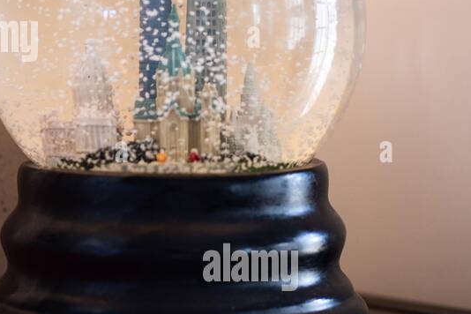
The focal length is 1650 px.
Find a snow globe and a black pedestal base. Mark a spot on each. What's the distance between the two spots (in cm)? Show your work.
Snow globe: pixel (169, 104), depth ~ 43.1 cm
Black pedestal base: pixel (165, 268), depth ~ 41.7 cm
Difference across the image ~ 4.1 cm
Depth difference = 43.1 - 41.7 = 1.4 cm
Distance = sqrt(difference across the image**2 + depth difference**2) = sqrt(4.1**2 + 1.4**2) = 4.3 cm
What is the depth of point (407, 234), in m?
0.518
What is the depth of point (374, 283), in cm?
52.9
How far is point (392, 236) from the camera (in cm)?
52.3
